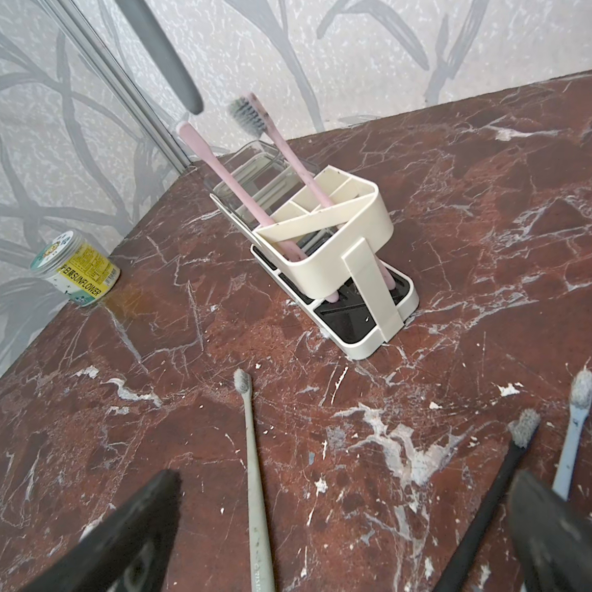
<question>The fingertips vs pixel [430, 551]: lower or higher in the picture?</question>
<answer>The fingertips are higher in the picture.</answer>
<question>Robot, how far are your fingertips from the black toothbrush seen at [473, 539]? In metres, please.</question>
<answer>I estimate 0.142 metres.</answer>
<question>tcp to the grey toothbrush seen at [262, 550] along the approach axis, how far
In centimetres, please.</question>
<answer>Still 6.7 centimetres.</answer>
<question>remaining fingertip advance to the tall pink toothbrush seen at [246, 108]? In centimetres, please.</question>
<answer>15.4 centimetres from the fingertips.</answer>
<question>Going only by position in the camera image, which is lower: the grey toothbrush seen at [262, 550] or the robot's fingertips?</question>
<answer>In the camera image, the grey toothbrush seen at [262, 550] appears lower than the robot's fingertips.</answer>
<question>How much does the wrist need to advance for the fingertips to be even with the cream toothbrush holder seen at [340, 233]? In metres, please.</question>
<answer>Approx. 0.147 metres.</answer>
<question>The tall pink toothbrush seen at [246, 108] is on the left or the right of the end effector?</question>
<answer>Going by the photo, left.</answer>
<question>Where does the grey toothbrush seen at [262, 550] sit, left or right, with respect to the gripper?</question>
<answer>From what I can see, left.</answer>
